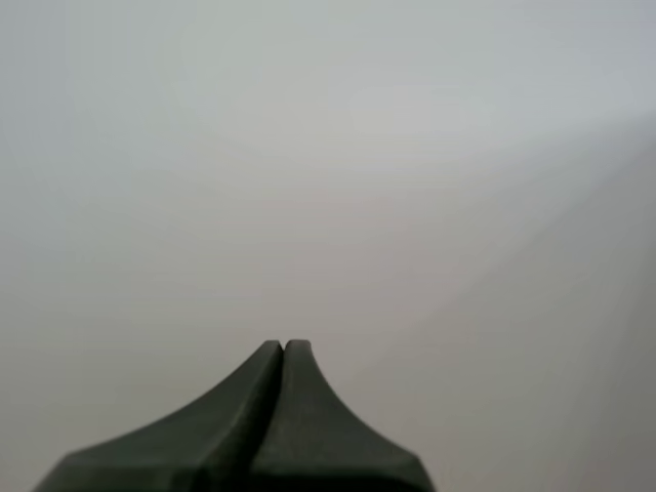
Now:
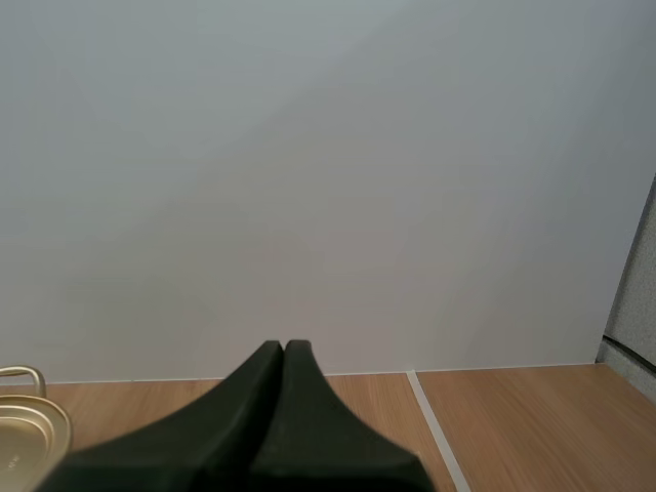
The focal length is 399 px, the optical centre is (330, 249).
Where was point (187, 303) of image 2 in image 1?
out of view
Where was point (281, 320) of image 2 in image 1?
out of view
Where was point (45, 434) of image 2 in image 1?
out of view
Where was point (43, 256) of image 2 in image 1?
out of view
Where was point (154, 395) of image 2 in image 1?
out of view
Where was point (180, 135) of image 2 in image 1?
hidden
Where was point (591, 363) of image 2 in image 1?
out of view
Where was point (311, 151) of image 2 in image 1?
hidden
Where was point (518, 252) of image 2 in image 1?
out of view
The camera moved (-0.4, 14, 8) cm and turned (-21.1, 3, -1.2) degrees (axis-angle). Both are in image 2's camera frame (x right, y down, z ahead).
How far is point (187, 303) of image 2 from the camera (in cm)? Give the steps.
In image 1: out of view, so can't triangulate
Estimated depth ≈ 45.9 cm
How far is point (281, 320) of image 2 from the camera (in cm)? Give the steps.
In image 1: out of view, so can't triangulate
Estimated depth ≈ 47.6 cm
